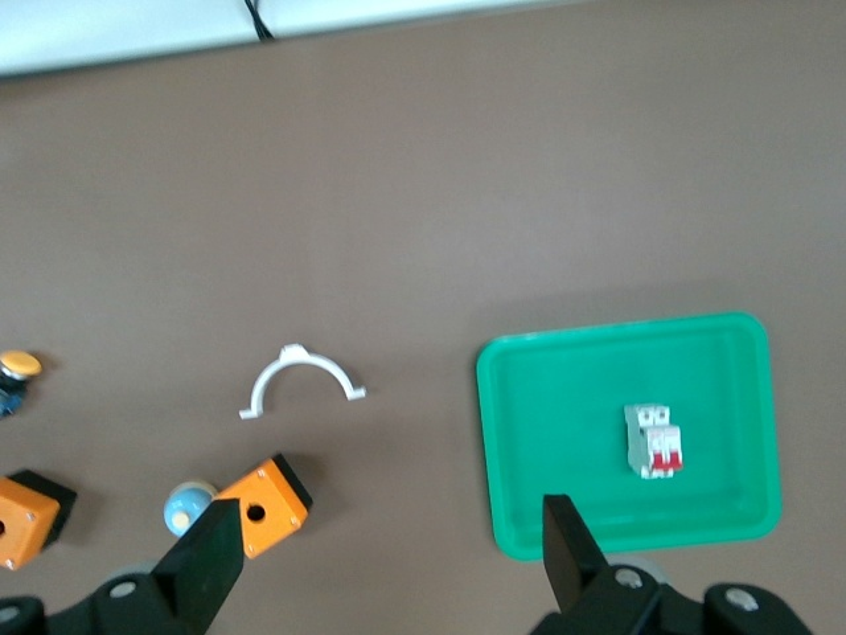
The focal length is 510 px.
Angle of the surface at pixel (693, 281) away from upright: 90 deg
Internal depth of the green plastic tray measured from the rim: 2.5 cm
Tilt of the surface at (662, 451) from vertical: 82 deg
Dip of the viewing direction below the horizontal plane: 87 deg
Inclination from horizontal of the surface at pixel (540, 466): 0 deg
